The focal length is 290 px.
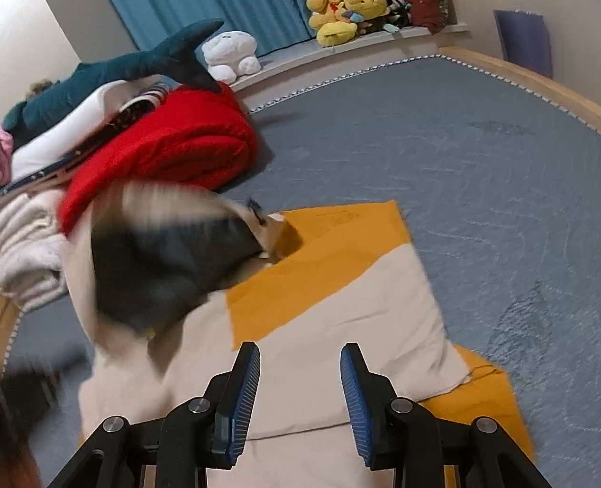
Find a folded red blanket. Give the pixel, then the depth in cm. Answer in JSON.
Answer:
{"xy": [169, 156], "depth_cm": 57.4}

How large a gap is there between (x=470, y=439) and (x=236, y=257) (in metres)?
0.38

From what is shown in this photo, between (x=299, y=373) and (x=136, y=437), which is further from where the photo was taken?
(x=299, y=373)

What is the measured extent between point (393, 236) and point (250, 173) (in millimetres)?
449

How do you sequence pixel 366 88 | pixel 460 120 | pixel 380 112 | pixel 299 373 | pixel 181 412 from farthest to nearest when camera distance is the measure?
pixel 366 88 > pixel 380 112 > pixel 460 120 > pixel 299 373 > pixel 181 412

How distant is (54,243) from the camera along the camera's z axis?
0.64 metres

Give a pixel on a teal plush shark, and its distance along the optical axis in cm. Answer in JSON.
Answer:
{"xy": [122, 70], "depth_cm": 59.8}

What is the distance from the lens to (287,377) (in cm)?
29.9

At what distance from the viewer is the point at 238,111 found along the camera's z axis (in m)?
0.74

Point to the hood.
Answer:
(164, 265)

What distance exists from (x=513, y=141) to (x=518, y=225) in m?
0.25

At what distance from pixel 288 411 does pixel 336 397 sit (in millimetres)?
55

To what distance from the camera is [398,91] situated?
763 millimetres

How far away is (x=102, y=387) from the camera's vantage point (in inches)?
13.94

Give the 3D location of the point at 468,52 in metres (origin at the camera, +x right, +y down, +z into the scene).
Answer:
(0.630, -0.750, 0.801)

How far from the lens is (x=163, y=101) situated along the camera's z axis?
65.4 centimetres

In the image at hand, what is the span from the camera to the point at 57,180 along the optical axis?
63.3cm

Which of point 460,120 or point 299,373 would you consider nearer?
point 299,373

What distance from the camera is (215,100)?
68.2 centimetres

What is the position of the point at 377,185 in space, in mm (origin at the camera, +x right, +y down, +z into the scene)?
(134, -104, 493)
